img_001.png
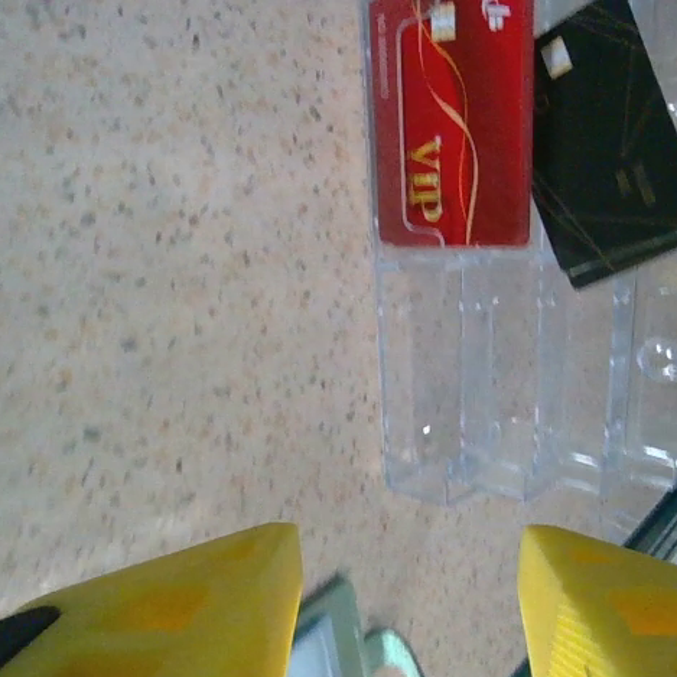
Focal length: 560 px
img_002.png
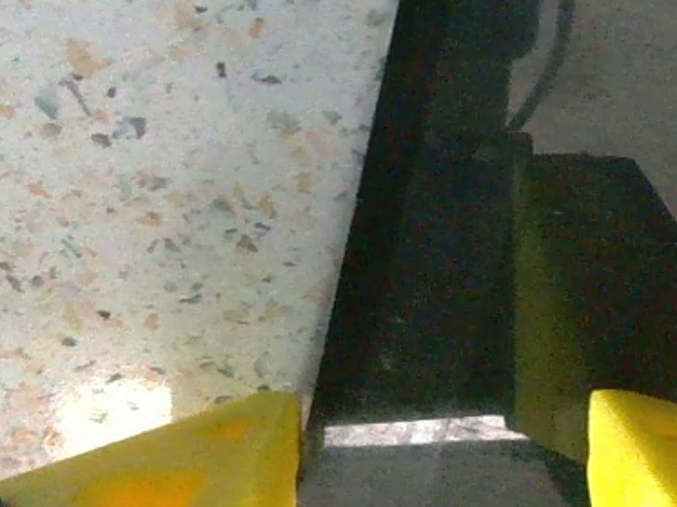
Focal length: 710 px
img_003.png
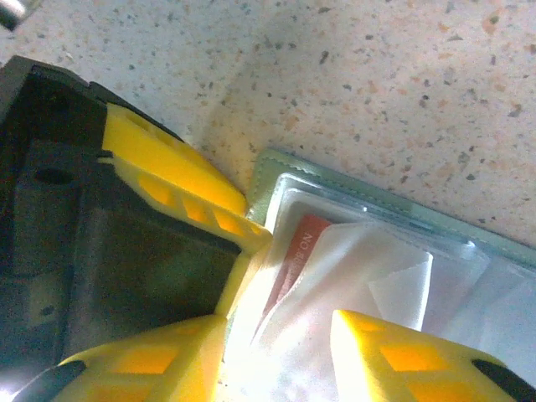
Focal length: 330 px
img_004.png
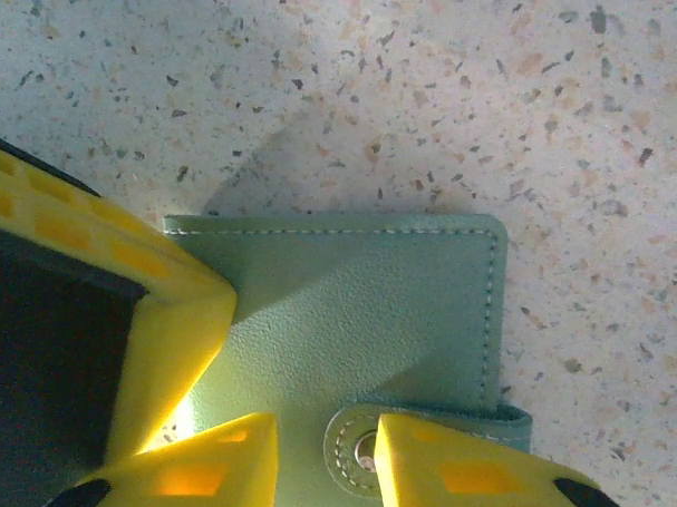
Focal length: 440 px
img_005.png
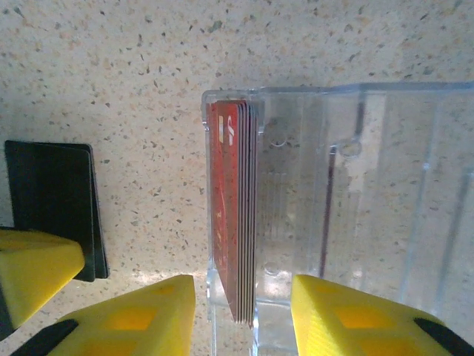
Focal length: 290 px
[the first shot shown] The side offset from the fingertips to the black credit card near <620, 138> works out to 7 cm to the right.
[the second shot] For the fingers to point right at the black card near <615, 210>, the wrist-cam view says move up.
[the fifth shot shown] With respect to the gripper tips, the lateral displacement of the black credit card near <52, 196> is 11 cm to the left.
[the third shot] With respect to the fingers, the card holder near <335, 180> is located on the right.
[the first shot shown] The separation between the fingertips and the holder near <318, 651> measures 16 cm.
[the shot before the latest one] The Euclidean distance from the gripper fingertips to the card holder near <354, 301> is 3 cm.
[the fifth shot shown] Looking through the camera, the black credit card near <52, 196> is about 17 cm away.
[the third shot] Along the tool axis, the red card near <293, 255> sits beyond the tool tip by 4 cm.
